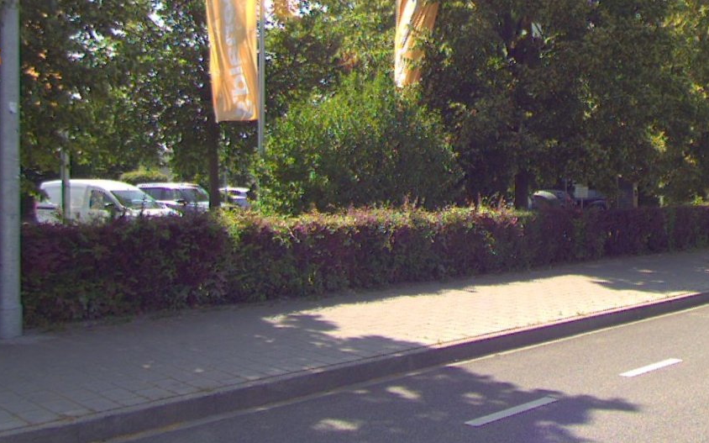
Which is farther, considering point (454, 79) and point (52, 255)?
point (454, 79)

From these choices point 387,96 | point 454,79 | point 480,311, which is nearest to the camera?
point 480,311

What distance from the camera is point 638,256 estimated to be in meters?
15.1

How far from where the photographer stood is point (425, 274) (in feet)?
39.5

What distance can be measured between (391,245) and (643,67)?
8961 mm

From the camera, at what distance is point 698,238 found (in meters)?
18.7

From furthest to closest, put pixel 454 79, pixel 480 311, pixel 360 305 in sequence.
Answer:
pixel 454 79
pixel 360 305
pixel 480 311

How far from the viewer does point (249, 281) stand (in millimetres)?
9891

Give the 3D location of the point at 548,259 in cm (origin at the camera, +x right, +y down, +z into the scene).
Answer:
(341, 63, 1425)

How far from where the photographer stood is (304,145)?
13578mm

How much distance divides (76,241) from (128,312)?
0.89 meters

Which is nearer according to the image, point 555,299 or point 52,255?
point 52,255

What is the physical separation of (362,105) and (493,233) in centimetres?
310

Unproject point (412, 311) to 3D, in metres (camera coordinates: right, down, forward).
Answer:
(0.65, 0.94, 9.15)

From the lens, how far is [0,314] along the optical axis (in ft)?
25.6

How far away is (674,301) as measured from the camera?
35.6ft

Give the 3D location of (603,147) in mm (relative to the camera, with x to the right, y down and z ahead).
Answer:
(4890, -1393, 15858)

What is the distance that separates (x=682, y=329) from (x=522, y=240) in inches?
198

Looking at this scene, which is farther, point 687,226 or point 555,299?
point 687,226

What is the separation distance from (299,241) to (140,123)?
951 cm

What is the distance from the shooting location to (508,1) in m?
15.6

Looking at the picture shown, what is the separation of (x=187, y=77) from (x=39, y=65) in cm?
1181

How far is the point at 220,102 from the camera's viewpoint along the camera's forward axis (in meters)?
15.3
